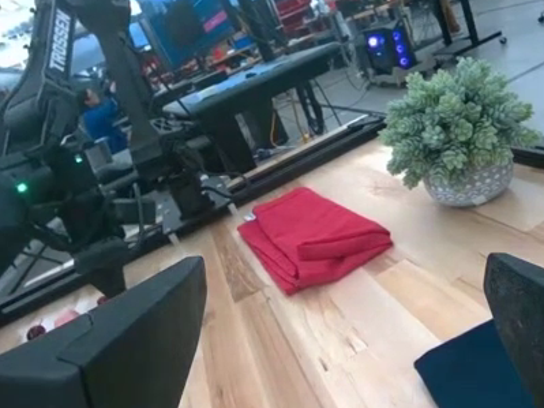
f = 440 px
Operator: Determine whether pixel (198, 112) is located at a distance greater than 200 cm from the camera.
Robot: No
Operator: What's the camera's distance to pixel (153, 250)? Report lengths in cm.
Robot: It's roughly 75.8 cm from the lens.
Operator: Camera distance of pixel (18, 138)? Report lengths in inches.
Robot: Roughly 21.0 in.
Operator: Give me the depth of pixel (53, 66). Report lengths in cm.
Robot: It's about 54.8 cm away.
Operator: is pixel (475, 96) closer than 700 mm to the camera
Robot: Yes
